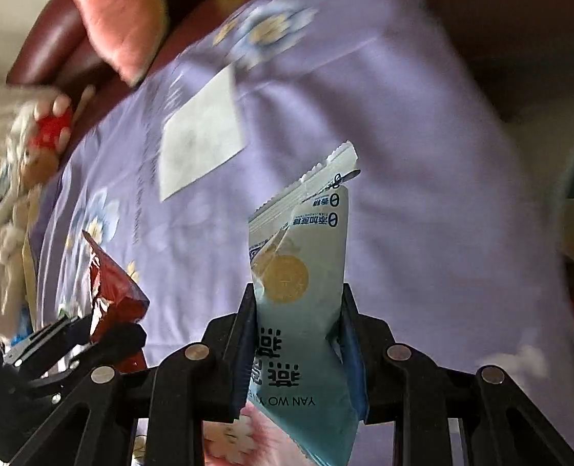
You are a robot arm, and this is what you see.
### Please tell me the depth of the red wrapper as seen from the camera. Reply in plain English. (Use "can't see it" if it's out of view.)
Estimated at 0.152 metres.

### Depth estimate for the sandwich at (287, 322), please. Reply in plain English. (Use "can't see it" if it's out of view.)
can't see it

